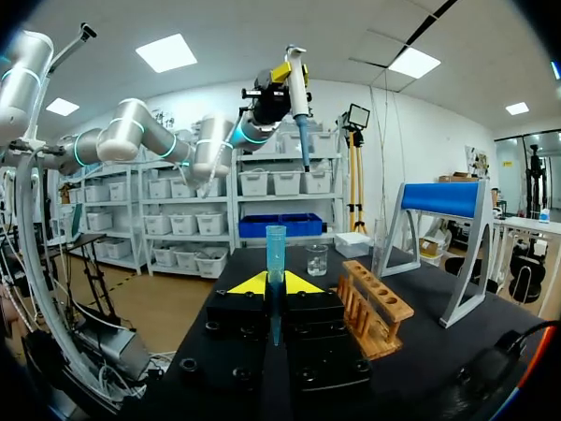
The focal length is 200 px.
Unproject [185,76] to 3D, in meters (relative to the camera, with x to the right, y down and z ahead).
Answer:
(-1.306, -1.833, 2.017)

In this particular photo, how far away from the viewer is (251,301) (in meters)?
0.085

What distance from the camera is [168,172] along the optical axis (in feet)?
7.799

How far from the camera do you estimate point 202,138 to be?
45.2 centimetres

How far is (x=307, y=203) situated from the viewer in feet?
8.415

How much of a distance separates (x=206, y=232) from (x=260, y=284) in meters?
2.100

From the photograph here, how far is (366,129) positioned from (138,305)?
3.510 metres

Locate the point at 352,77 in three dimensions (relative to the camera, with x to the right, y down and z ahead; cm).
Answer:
(106.8, -191.8, 224.6)

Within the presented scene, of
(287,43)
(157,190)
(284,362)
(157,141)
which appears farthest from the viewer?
(157,190)

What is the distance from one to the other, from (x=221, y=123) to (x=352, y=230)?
1.798m

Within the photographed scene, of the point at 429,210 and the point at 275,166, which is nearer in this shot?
the point at 429,210

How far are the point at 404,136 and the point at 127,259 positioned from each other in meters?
4.559

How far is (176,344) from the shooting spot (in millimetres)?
997

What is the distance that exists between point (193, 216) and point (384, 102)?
3200mm

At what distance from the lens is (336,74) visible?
2217mm

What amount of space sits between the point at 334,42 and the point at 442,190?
2181mm

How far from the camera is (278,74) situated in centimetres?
27.1

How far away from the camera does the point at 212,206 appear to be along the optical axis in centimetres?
244.4

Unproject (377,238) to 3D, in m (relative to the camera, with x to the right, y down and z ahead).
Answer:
(0.162, 0.047, 0.300)

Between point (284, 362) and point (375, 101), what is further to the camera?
point (375, 101)

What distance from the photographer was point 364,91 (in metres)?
2.435

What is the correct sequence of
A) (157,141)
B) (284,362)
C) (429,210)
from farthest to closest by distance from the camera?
1. (157,141)
2. (429,210)
3. (284,362)

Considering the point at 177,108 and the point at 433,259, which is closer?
the point at 433,259
